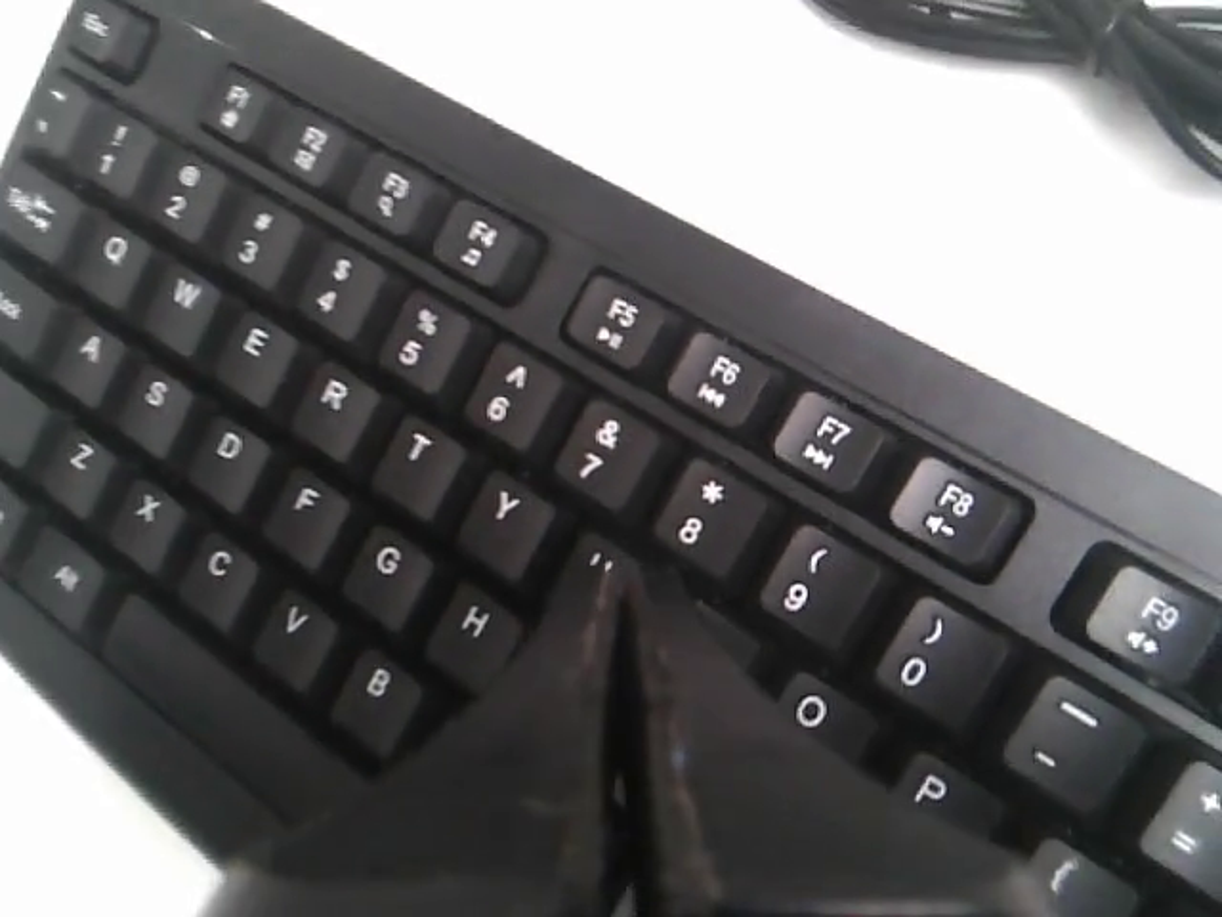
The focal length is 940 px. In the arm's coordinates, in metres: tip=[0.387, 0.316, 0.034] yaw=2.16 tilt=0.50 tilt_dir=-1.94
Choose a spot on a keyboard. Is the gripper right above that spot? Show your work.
Keyboard: at (358, 371)
Going straight down, the gripper lands at: (671, 644)
Error right in the picture: about -0.058 m
Error up in the picture: about 0.044 m
Picture right, in the arm's axes = (cos(yaw), sin(yaw)) = (cos(2.16), sin(2.16)) = (-0.556, 0.831)
Picture up, in the arm's axes = (-sin(yaw), cos(yaw)) = (-0.831, -0.556)
Move = error right * picture right + error up * picture up = -0.058 * (-0.556, 0.831) + 0.044 * (-0.831, -0.556) = (-0.004, -0.073) m
New position = tip + move = (0.387, 0.316) + (-0.004, -0.073) = (0.383, 0.243) m
Length of the move = sqrt((-0.004)^2 + (-0.073)^2) = 0.073 m
Lined up (within 0.02 m)? 0.073 >= 0.02, so no
